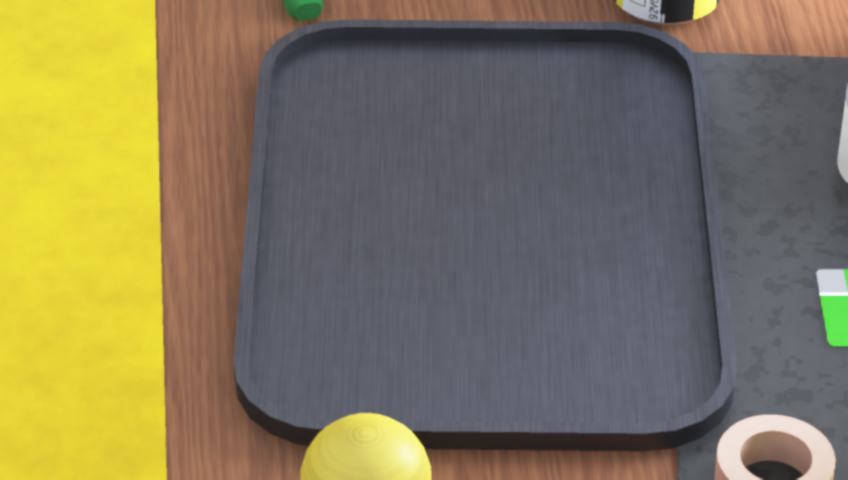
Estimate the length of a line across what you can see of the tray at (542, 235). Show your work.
Actual size ≈ 23.1 cm
Endpoints: (245, 232), (722, 237)
Size in the image = √((722 - 245)² + (237 - 232)²) = 477 px
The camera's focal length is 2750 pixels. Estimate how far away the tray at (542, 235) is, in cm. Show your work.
Distance from the camera = focal length · actual size / size in the image = 2750 · 23.1 / 477 = 133.2 cm
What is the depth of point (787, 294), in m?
1.321
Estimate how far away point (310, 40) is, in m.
1.459
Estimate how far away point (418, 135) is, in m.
1.405
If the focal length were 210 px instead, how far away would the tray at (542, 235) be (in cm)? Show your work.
Distance from the camera = focal length · actual size / size in the image = 210 · 23.1 / 477 = 10.2 cm
